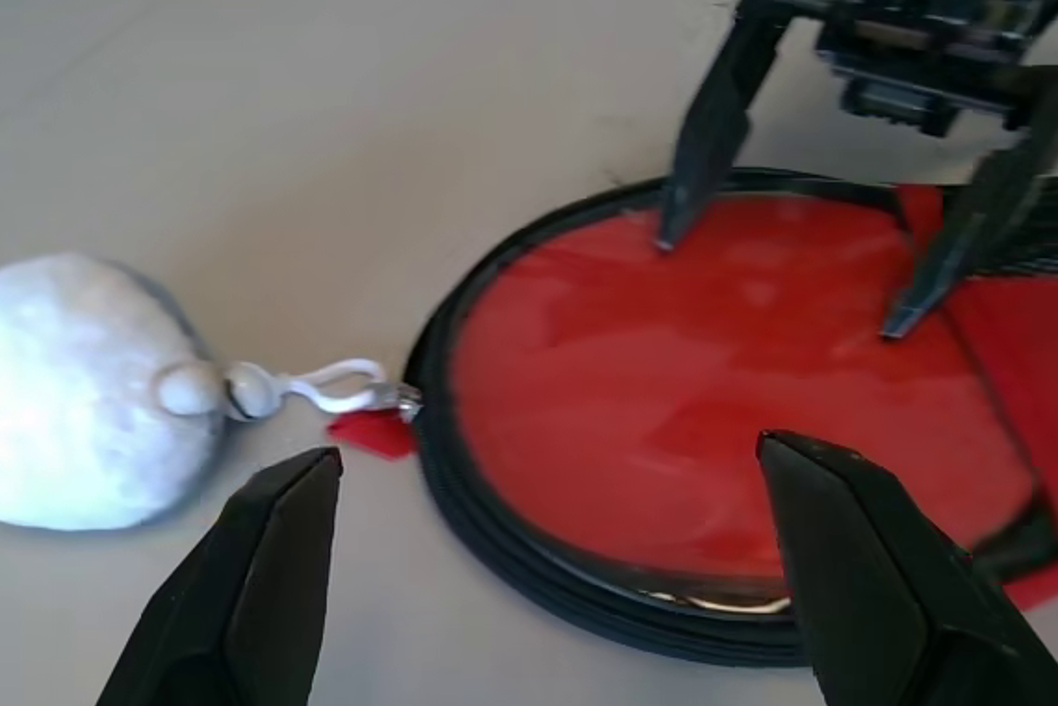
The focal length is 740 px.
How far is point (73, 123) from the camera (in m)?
0.378
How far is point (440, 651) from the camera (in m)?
0.184
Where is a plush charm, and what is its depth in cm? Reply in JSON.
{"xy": [71, 404], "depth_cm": 19.0}
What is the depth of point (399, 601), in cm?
19.4
